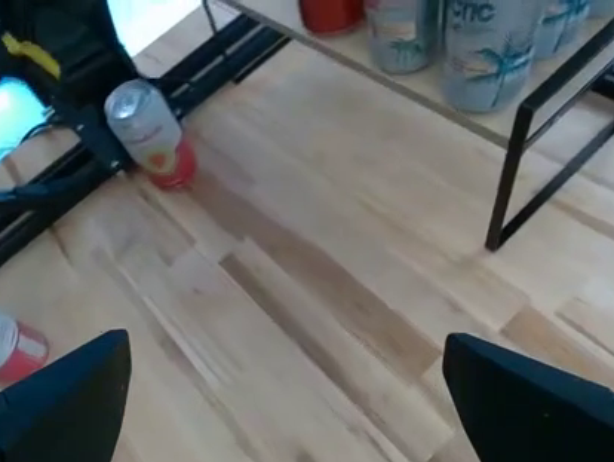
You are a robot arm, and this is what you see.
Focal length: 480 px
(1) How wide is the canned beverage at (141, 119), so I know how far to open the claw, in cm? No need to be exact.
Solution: 6
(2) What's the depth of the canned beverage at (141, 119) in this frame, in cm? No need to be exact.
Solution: 50
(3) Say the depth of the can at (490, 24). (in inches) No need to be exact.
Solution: 11
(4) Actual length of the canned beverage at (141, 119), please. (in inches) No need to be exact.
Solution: 5
